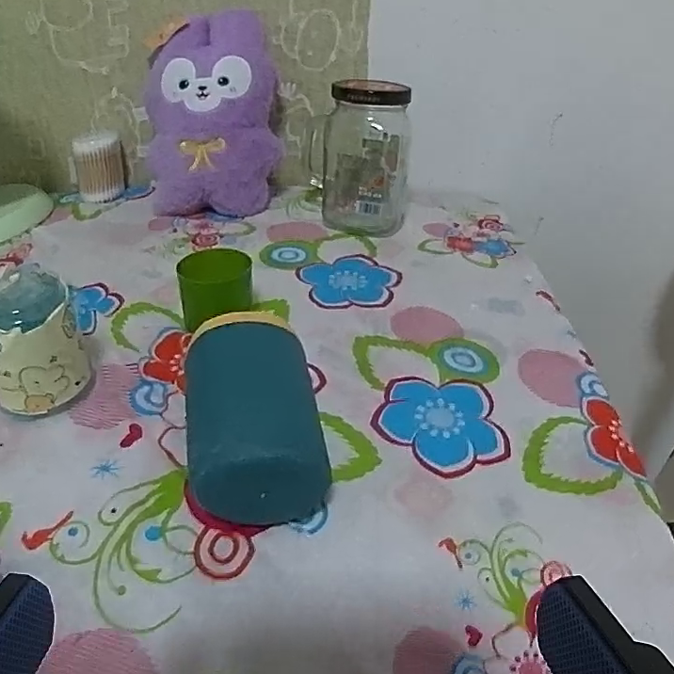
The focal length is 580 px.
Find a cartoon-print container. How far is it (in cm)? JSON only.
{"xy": [24, 330], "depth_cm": 28.6}
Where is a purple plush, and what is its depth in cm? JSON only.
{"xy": [213, 84], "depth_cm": 49.4}
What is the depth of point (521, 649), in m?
0.22
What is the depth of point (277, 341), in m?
0.30
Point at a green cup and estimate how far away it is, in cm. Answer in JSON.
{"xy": [213, 275], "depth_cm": 40.1}
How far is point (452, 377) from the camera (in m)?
0.36
